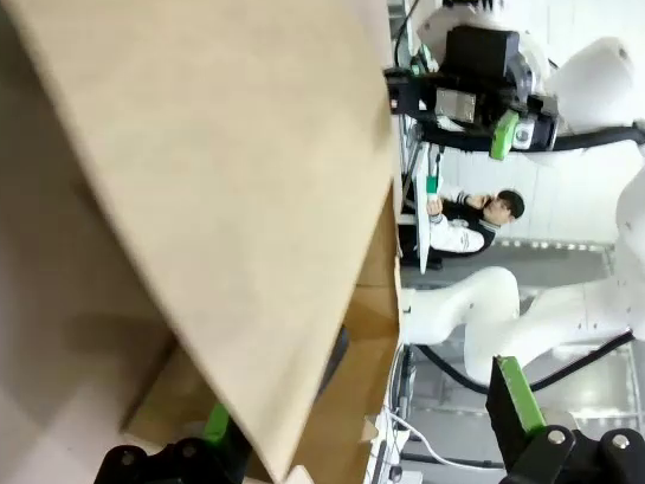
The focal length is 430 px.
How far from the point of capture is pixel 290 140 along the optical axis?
139 mm

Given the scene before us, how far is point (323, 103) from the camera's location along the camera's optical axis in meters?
0.17

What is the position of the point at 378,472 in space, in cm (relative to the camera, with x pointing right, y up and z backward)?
(13.5, -58.4, -97.2)

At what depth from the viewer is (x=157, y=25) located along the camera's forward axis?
0.244 feet

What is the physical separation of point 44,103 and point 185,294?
10.8cm

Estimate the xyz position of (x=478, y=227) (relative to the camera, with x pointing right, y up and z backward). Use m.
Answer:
(0.916, 0.083, -2.408)

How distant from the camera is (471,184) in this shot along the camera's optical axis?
3394 millimetres

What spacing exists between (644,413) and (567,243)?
1745 mm

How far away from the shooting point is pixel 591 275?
10.331ft

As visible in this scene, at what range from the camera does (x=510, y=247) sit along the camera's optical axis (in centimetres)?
361.0

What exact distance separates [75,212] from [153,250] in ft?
0.34

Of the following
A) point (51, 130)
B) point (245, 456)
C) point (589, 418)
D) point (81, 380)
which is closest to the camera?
point (245, 456)

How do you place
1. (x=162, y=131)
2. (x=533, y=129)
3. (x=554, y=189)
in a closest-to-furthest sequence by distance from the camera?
(x=162, y=131) < (x=533, y=129) < (x=554, y=189)

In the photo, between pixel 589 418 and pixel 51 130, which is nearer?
pixel 51 130

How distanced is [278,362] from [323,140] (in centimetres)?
8.9

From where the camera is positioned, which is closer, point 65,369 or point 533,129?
point 65,369

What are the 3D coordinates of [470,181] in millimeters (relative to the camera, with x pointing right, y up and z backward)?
(1218, 499, -3377)

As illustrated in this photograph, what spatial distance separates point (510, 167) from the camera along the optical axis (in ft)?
10.52

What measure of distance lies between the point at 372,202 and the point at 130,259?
141 mm

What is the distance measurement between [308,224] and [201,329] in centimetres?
7.3

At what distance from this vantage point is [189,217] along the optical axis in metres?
0.09

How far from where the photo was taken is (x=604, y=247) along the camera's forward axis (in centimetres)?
337.2

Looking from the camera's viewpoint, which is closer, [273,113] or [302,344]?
[273,113]
